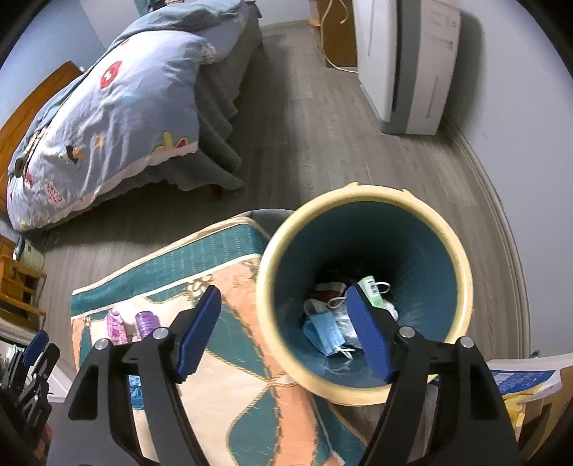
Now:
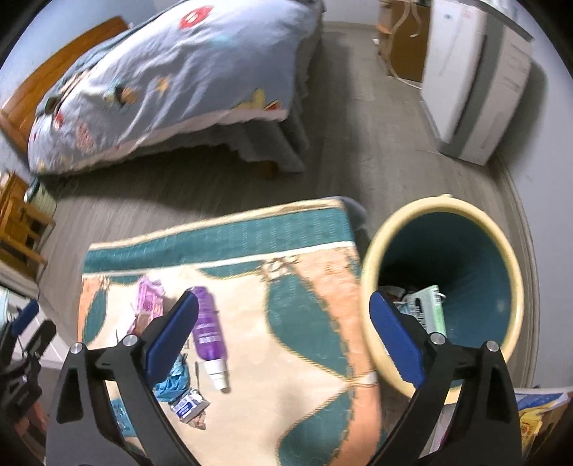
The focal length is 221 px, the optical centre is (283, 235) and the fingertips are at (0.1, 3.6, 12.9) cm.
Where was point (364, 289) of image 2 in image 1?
[258, 298]
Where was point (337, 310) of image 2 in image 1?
[247, 318]
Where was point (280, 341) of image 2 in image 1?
[208, 349]
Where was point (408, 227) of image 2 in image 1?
[311, 226]
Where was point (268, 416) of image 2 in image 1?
[212, 415]
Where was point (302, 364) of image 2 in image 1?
[228, 367]
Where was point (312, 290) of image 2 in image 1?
[225, 302]
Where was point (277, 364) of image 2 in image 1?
[209, 369]
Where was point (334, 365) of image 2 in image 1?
[253, 367]
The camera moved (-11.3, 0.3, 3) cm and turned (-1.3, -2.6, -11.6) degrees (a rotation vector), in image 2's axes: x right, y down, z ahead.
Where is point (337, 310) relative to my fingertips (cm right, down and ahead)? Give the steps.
Same point in image 1: (247, 318)
Lens distortion: too large to triangulate
Depth ≈ 23.1 cm
Right of the camera ≈ 6.0 cm
Down from the camera ≈ 8.5 cm
Offset = (right, down, depth) − fingertips = (6.0, 8.5, 23.1) − (0.1, 3.6, 12.9) = (5.9, 4.9, 10.2) cm
Between the fingers? no
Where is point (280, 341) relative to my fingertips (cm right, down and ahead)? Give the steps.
Same point in image 1: (208, 349)
Lens distortion: too large to triangulate
Depth ≈ 22.9 cm
Right of the camera ≈ -0.3 cm
Down from the camera ≈ 12.0 cm
Offset = (right, down, depth) − fingertips = (-0.3, 12.0, 22.9) − (0.1, 3.6, 12.9) = (-0.4, 8.4, 10.0) cm
Between the fingers? no
